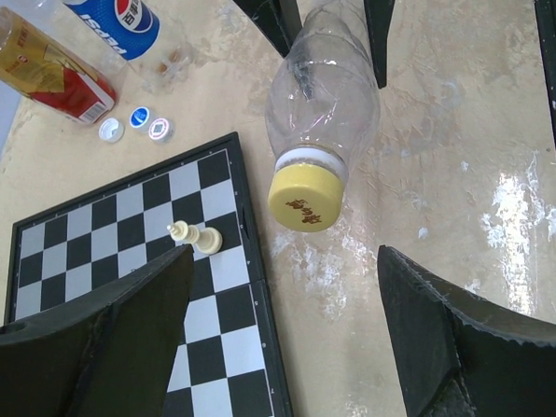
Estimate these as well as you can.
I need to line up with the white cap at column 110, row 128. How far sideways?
239 millimetres to the left.
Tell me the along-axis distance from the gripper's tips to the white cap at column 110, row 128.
Approximately 294 millimetres.
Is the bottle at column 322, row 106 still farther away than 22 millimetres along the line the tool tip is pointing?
Yes.
